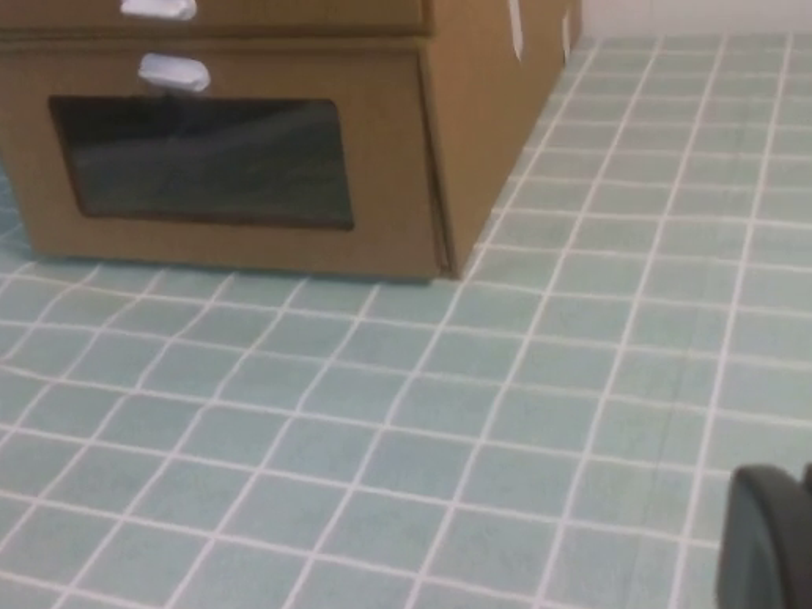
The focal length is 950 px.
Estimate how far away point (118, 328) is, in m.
0.545
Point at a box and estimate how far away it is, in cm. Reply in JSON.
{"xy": [312, 156], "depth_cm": 50.6}
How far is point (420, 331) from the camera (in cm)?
50.3
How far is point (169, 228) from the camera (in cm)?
56.7
